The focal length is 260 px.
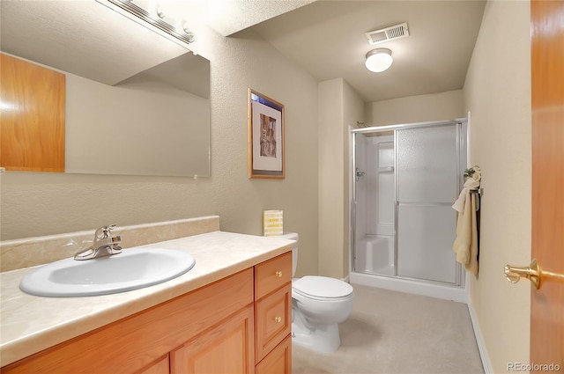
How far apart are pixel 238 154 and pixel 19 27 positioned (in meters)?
1.19

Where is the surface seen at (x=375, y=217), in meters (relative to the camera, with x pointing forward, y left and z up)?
(3.76, -1.38, -0.45)

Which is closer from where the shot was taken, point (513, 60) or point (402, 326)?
point (513, 60)

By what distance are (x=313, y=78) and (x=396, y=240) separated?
7.03ft

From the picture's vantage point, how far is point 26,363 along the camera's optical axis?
1.61ft

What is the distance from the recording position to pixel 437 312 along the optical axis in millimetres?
2406

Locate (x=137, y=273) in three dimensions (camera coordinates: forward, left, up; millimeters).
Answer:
(1056, 593, -356)

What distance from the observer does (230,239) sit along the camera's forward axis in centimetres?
138

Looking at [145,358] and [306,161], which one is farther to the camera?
[306,161]

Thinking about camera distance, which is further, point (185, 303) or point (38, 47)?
point (38, 47)

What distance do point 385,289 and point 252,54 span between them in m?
2.86

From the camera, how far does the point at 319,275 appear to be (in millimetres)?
3033

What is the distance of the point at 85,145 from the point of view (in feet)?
3.53

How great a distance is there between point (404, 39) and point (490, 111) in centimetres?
97

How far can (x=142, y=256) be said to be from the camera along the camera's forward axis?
42.3 inches

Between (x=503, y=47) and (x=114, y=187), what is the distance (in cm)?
205

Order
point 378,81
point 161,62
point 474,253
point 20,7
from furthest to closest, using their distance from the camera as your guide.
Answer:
point 378,81
point 474,253
point 161,62
point 20,7

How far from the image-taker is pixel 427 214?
9.55 feet

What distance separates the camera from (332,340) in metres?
1.86

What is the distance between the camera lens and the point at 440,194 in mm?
2848

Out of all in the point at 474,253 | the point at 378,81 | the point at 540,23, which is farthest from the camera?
the point at 378,81

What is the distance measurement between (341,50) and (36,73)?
2.18 meters

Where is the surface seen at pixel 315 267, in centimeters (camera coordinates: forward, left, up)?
(297, -39, -94)
